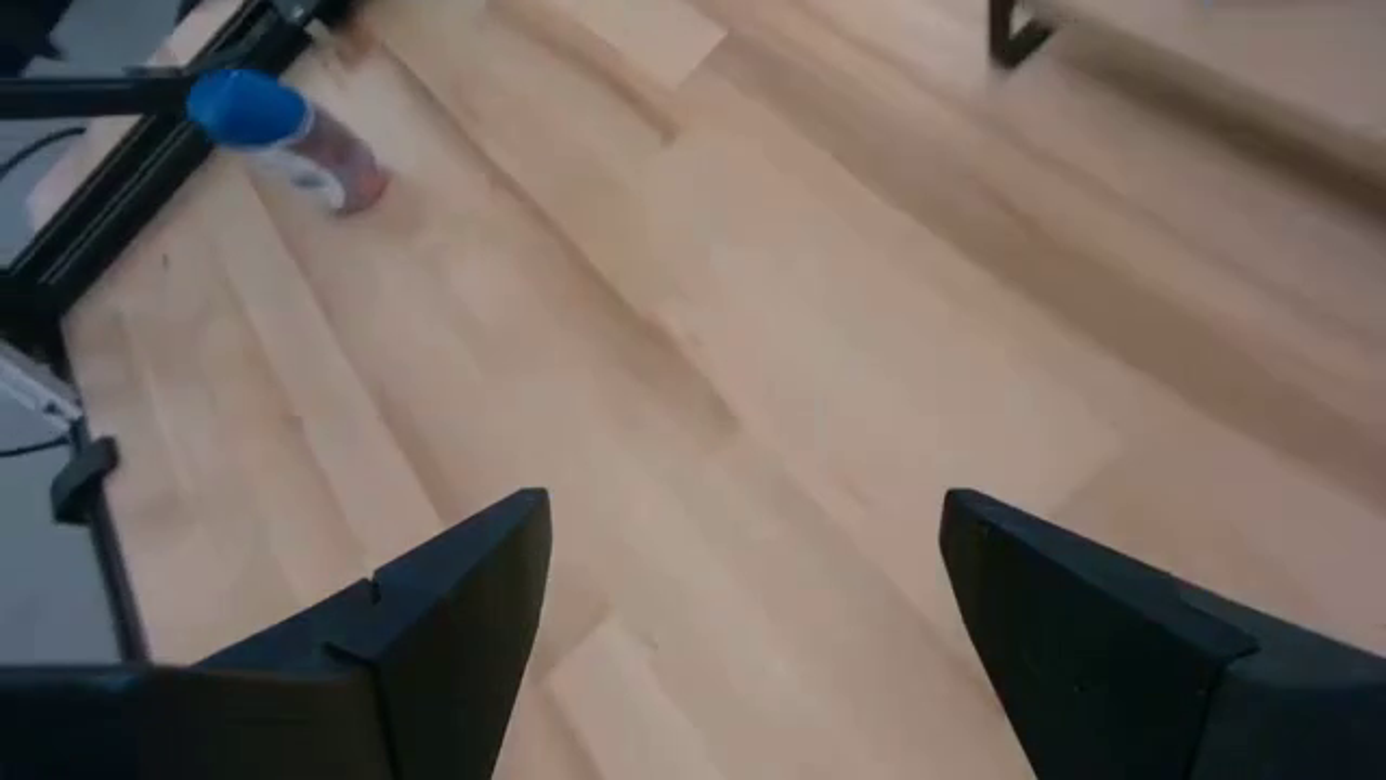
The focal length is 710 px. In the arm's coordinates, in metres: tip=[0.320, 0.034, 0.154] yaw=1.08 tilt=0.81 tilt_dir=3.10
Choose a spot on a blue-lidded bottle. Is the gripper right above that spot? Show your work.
Blue-lidded bottle: pixel (256, 118)
Spot straight below the gripper: (910, 592)
Error right in the picture ≈ -0.296 m
Error up in the picture ≈ 0.241 m
Picture right, in the arm's axes = (cos(yaw), sin(yaw)) = (cos(1.08), sin(1.08)) = (0.471, 0.882)
Picture up, in the arm's axes = (-sin(yaw), cos(yaw)) = (-0.882, 0.471)
Move = error right · picture right + error up · picture up = -0.296 · (0.471, 0.882) + 0.241 · (-0.882, 0.471) = (-0.352, -0.148) m
Goal = tip + move = (0.320, 0.034) + (-0.352, -0.148) = (-0.032, -0.114) m
Distance to move = √((-0.352)² + (-0.148)²) = 0.382 m
Lined up (within 0.02 m)? 0.382 ≥ 0.02, so no
